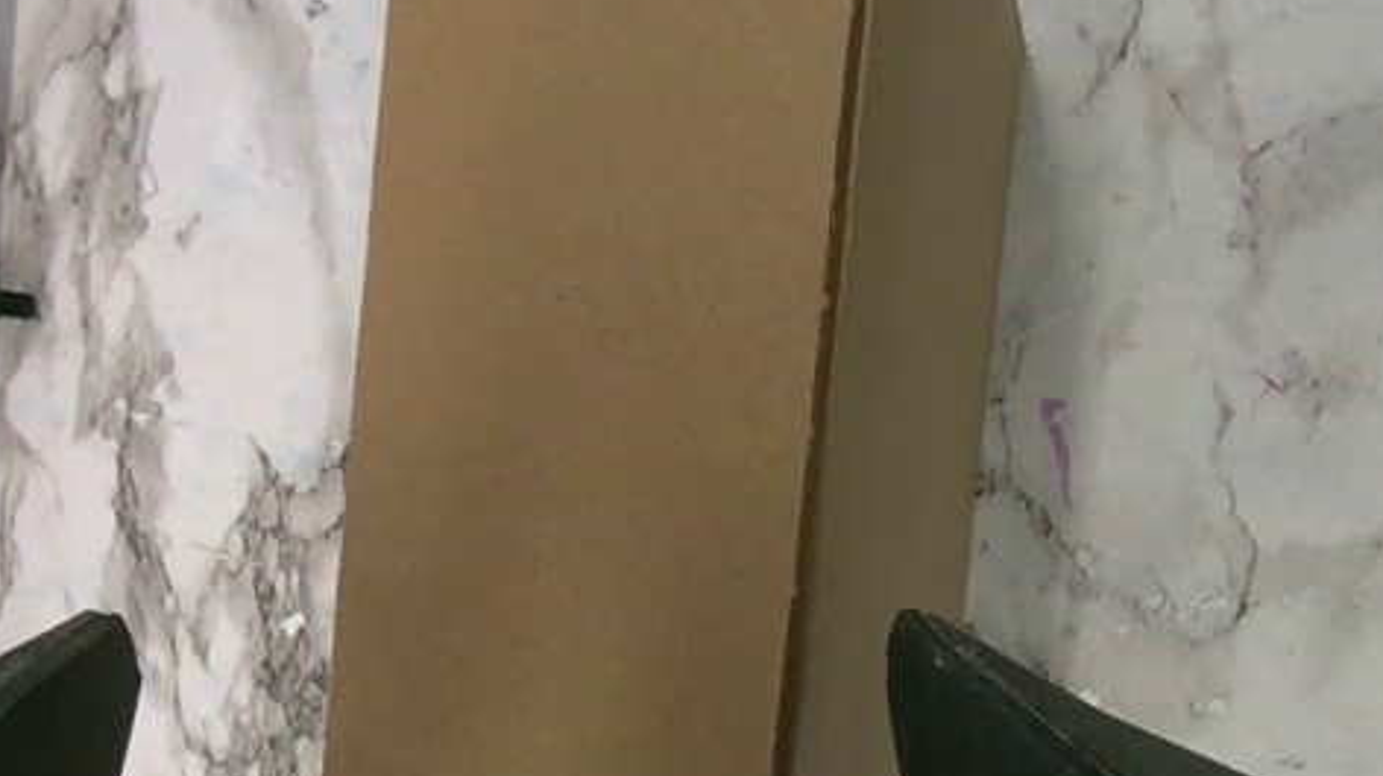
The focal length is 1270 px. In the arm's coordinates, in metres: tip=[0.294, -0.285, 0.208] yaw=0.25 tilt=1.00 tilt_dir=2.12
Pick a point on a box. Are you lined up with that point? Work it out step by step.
Box: pixel (707, 36)
Where the gripper would land if lowered vertically: (510, 643)
Error right in the image ≈ 0.027 m
Error up in the image ≈ 0.069 m
Image right, in the arm's axes = (cos(yaw), sin(yaw)) = (cos(0.25), sin(0.25)) = (0.969, 0.247)
Image up, in the arm's axes = (-sin(yaw), cos(yaw)) = (-0.247, 0.969)
Move = error right × image right + error up × image up = 0.027 × (0.969, 0.247) + 0.069 × (-0.247, 0.969) = (0.009, 0.074) m
Goal = tip + move = (0.294, -0.285) + (0.009, 0.074) = (0.303, -0.211) m
Length of the move = √(0.009² + 0.074²) = 0.075 m
Lined up (within 0.02 m)? 0.075 ≥ 0.02, so no
